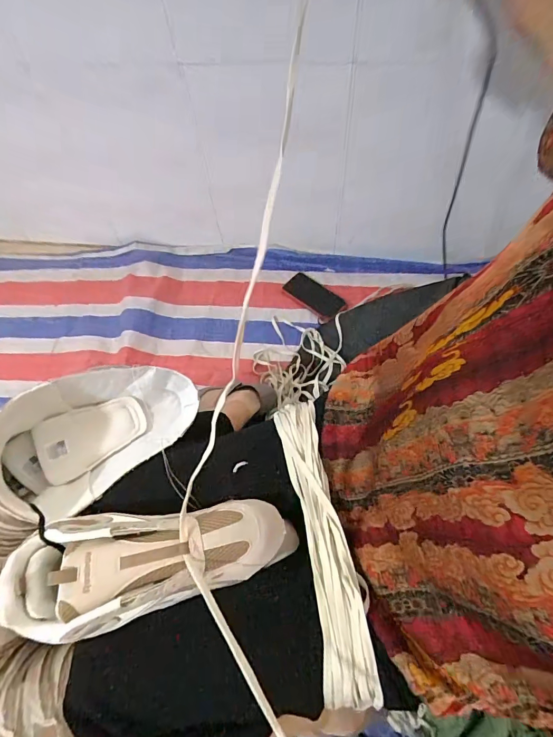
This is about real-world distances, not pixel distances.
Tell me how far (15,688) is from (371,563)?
0.44m

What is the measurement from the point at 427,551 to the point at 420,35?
2.152 feet

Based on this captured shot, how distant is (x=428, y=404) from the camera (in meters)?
0.27

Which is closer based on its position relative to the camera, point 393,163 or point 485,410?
point 485,410

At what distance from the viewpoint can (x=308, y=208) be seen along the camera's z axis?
0.84 metres

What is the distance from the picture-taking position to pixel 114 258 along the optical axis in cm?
101.2

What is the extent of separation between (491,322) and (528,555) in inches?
5.17

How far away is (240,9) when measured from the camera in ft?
1.61

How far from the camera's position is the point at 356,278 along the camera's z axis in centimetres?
94.6

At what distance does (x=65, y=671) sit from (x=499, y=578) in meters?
0.51

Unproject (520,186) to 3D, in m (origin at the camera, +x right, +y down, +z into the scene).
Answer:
(0.488, -0.365, 0.763)

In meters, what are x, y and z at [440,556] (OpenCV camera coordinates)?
(0.123, 0.142, 0.286)

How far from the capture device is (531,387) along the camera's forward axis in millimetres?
205

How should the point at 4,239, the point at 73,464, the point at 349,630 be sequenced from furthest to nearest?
the point at 4,239 → the point at 73,464 → the point at 349,630

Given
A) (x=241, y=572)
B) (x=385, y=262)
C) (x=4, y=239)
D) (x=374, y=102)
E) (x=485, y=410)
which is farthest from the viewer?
(x=4, y=239)

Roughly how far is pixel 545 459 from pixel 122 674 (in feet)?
1.39

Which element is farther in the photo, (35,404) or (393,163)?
(393,163)

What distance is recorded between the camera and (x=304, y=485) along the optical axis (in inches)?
16.58

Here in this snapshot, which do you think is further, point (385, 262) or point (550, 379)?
point (385, 262)

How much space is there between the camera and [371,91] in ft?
2.00

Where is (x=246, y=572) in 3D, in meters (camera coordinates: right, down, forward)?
(-0.031, 0.212, 0.394)

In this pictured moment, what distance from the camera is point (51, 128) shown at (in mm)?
805

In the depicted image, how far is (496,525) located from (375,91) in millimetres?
662
